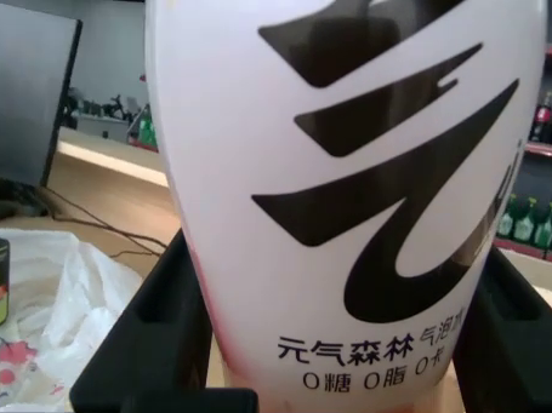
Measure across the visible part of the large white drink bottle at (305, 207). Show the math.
Real size ≈ 5.6 cm
Edges: (180, 207), (502, 207)
Apparent size = 502 − 180 = 322 px
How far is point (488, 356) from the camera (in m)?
0.078
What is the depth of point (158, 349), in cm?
7.4
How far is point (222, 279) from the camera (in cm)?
7.2
